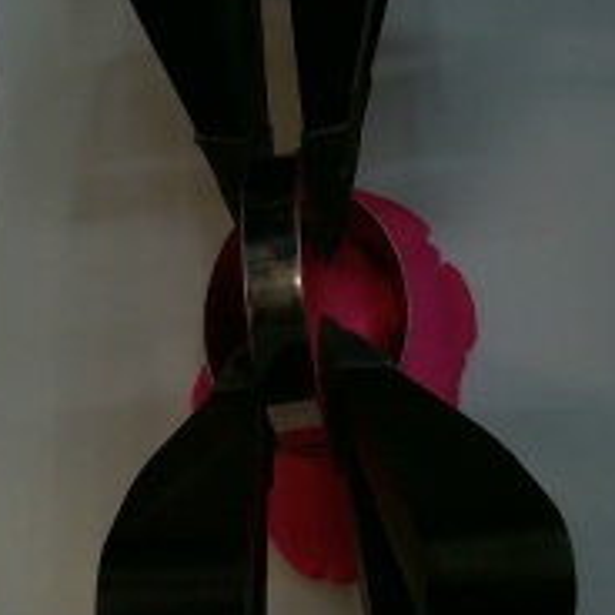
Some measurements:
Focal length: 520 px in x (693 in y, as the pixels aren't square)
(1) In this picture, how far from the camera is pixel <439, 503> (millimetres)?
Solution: 80 mm
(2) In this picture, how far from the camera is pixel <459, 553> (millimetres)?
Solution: 72 mm
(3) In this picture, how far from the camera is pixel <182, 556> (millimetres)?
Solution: 71 mm
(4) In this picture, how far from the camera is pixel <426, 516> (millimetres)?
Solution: 78 mm
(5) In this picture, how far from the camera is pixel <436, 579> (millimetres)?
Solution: 72 mm
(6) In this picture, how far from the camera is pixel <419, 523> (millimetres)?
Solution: 77 mm
